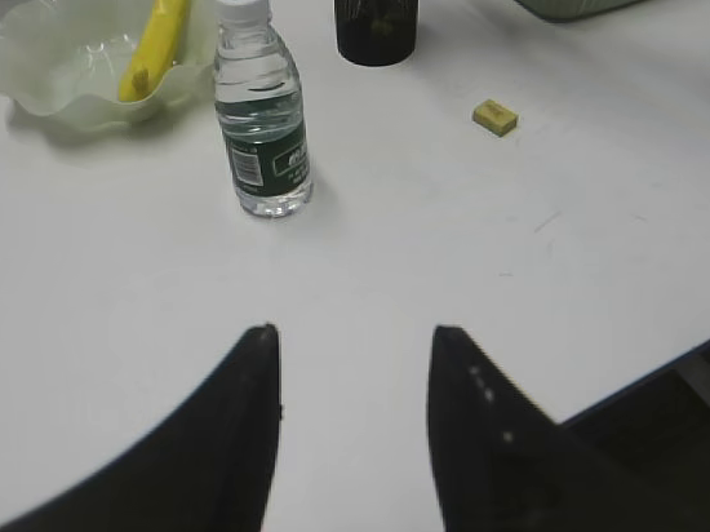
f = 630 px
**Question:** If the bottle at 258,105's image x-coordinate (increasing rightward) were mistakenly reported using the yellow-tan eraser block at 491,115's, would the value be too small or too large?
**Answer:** Too large

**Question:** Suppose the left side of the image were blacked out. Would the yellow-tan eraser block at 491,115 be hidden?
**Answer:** No

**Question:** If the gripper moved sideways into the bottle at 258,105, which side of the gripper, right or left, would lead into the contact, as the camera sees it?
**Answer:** Left

